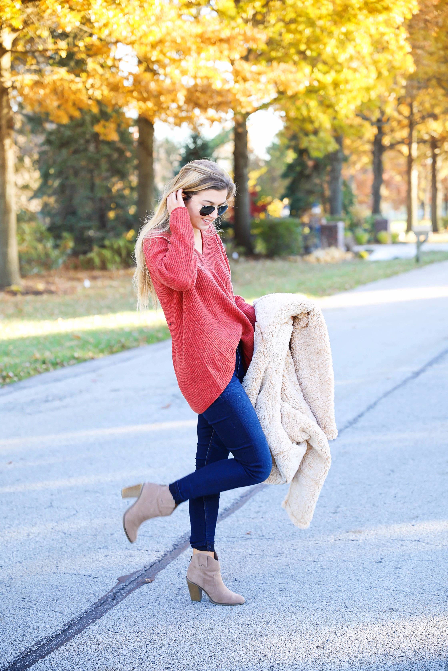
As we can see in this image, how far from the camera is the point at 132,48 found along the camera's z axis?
479 inches

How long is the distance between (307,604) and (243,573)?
412mm

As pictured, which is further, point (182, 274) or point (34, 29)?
point (34, 29)

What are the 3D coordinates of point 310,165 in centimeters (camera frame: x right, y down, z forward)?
(447, -882, 3312)

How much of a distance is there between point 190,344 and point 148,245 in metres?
0.45

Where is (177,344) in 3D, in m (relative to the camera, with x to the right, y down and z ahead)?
(-0.20, 0.04, 2.71)

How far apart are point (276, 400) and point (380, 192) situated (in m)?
36.5

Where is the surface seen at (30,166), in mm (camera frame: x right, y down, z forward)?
(-7265, -6384, 24062)

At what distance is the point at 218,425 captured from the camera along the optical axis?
269 cm

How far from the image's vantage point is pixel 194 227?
2822 millimetres

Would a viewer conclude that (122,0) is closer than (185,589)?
No

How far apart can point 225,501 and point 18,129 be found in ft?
63.8

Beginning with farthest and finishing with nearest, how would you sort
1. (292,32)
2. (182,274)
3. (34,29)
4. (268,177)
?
1. (268,177)
2. (292,32)
3. (34,29)
4. (182,274)

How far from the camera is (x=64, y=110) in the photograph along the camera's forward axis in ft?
50.9

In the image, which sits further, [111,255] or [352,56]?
[111,255]

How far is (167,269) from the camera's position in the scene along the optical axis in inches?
100

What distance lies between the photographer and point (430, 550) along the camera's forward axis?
3.30 metres

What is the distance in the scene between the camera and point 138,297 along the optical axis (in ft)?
9.82

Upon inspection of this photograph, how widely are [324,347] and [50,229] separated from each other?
20644 mm

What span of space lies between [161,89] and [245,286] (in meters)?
4.85

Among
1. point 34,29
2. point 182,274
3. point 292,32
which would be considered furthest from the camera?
point 292,32

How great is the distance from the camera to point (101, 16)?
7.91m

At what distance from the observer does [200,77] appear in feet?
44.9
